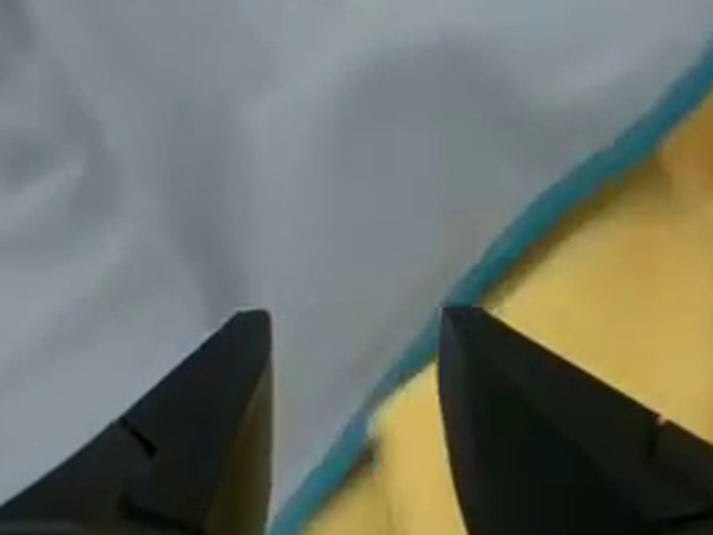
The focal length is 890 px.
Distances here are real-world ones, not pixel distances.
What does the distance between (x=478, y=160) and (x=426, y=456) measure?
7.1 cm

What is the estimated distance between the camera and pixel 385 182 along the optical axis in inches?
9.21

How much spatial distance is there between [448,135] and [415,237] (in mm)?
27

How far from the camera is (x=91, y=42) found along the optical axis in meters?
0.28

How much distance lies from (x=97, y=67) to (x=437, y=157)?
0.414 feet

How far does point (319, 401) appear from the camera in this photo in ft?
0.77

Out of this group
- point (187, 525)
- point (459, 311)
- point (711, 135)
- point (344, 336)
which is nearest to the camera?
point (187, 525)

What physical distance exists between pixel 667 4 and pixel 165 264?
0.16 metres

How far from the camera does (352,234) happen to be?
0.784 ft

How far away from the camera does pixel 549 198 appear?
20.9cm

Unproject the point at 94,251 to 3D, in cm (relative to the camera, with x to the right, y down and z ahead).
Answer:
(-8.4, -0.5, 27.8)

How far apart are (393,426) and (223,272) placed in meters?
0.08

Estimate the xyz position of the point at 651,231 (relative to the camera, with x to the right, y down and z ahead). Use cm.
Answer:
(6.6, -0.9, 21.0)

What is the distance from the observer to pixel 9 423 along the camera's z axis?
11.08 inches

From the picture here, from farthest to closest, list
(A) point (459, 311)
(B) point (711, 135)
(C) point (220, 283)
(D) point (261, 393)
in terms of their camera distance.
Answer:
(C) point (220, 283) > (B) point (711, 135) > (A) point (459, 311) > (D) point (261, 393)

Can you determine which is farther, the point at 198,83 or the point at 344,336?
the point at 198,83

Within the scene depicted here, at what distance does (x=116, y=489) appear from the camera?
63mm

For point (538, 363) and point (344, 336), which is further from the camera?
point (344, 336)

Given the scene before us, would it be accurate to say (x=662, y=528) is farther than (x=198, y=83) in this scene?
No

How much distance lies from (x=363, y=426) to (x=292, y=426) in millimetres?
22

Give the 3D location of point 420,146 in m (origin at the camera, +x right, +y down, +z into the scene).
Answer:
(0.016, -0.031, 0.227)

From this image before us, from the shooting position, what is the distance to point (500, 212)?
0.22m

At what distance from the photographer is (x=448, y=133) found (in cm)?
22.2
